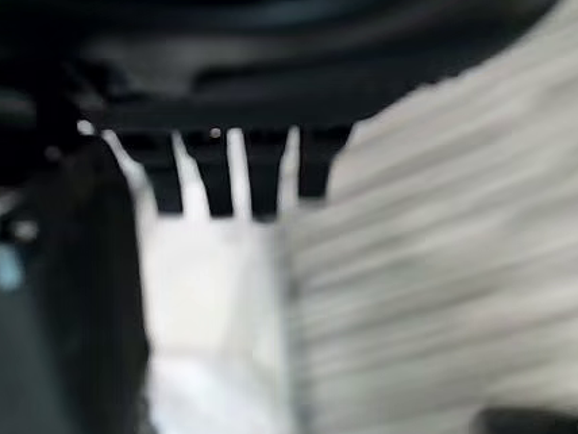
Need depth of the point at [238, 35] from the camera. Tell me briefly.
Somewhere near 5.0 centimeters.
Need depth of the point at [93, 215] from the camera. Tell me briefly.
Somewhere near 7.7 centimeters.
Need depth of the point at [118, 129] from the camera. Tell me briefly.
Somewhere near 7.9 centimeters.
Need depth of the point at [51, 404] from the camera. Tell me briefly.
Somewhere near 7.5 centimeters.
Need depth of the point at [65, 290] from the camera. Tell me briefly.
Somewhere near 6.9 centimeters.
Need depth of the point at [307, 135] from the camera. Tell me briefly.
Somewhere near 11.5 centimeters.
